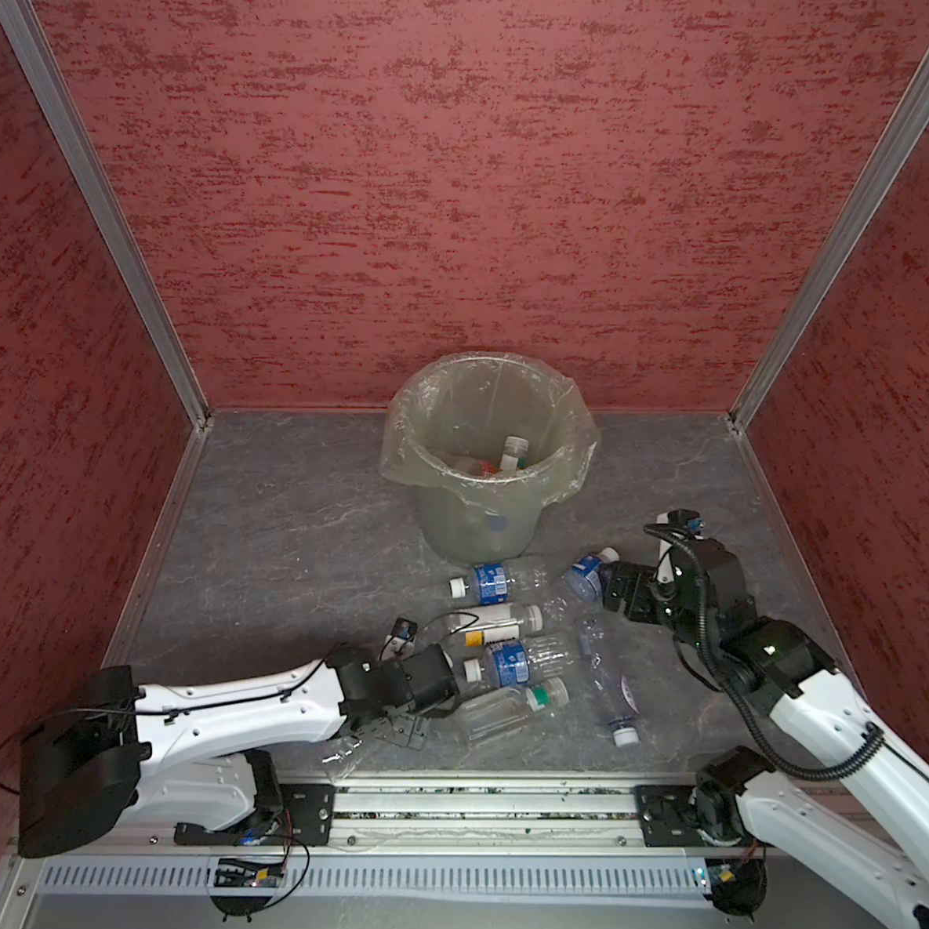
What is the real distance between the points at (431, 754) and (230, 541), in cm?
51.9
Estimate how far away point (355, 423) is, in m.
1.226
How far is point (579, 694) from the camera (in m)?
0.866
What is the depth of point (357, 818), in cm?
77.1
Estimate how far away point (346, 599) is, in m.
0.968
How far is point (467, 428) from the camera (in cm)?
100.8
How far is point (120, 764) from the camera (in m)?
0.412
